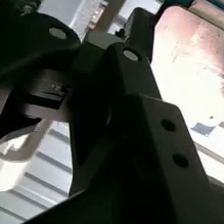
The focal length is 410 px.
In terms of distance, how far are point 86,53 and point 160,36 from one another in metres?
0.030

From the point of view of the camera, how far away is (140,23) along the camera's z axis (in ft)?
0.448

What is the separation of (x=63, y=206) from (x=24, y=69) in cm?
3.7

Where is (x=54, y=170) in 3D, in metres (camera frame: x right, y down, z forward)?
(-0.065, 0.067, 0.490)

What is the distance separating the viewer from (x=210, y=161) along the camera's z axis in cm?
43.6

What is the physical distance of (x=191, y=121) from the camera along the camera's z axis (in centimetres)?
15.8

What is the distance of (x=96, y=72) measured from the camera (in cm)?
11.3

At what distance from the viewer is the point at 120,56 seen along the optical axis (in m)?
0.111

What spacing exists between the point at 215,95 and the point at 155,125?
6.9 centimetres

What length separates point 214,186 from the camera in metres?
0.087

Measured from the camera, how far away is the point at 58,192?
0.510 meters

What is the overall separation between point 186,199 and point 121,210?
0.042ft

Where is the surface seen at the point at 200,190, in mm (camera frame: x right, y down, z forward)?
(17, 15, 75)

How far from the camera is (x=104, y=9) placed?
1.119ft

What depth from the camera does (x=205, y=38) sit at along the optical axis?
135 mm

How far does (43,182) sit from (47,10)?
13.55 inches

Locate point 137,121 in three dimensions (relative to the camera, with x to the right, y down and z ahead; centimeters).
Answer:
(0.6, 0.2, 8.7)

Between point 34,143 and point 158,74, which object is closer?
point 158,74

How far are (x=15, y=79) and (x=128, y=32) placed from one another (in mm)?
51
